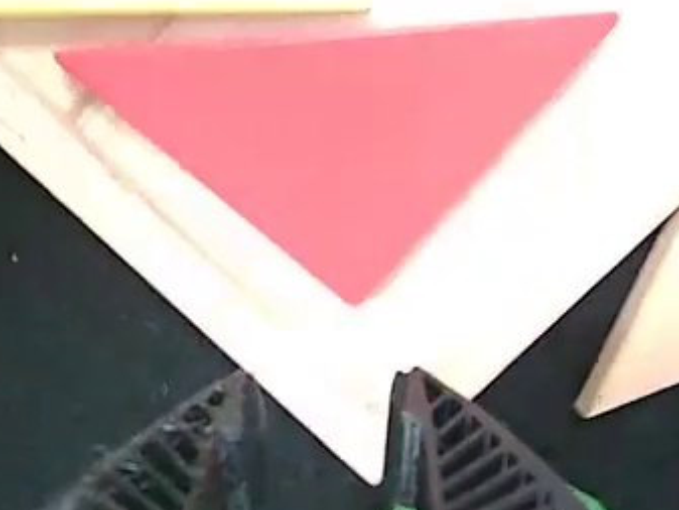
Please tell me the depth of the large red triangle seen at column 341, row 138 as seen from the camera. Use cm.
Around 16.4 cm.
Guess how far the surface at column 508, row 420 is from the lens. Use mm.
Around 182 mm.
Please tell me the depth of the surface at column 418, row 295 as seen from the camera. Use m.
Around 0.173 m.
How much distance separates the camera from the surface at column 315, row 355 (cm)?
Around 17.5 cm.
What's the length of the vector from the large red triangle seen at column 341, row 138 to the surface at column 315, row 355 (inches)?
Around 1.6 in.
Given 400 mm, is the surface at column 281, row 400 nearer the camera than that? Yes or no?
Yes.
